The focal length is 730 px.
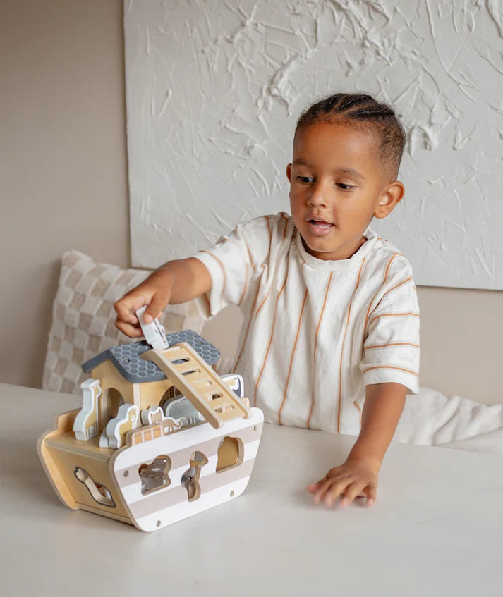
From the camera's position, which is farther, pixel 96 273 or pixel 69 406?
pixel 96 273

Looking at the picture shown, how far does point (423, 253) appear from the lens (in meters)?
1.89

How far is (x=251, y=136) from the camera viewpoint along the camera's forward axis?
6.65 feet

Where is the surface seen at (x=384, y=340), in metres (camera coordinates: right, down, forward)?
(0.20, 0.06, 1.08)

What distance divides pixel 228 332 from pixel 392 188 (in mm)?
1112

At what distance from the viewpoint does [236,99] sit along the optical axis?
2.03 metres

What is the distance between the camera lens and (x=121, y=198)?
2.30 meters

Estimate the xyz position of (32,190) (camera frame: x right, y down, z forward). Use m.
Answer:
(-0.74, -0.36, 2.45)

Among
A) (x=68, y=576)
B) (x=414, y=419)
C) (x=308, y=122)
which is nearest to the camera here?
(x=68, y=576)

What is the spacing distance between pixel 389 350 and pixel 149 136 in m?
1.35

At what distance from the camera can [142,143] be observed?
220 cm

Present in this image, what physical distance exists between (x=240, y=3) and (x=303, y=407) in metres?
1.24

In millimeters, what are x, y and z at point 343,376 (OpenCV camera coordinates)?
(150, 127, 1182)

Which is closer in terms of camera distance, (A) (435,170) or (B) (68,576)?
(B) (68,576)

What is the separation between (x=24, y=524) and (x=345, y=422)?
599mm

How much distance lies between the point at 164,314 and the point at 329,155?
104 cm

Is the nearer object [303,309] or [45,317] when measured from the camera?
[303,309]

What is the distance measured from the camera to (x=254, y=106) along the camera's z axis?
6.60 ft

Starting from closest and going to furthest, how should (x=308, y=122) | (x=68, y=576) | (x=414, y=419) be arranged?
(x=68, y=576)
(x=308, y=122)
(x=414, y=419)

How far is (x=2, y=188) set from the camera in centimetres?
250

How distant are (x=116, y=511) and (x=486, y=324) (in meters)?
1.36

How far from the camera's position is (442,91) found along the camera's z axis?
1.78m

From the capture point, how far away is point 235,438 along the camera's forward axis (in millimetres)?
830
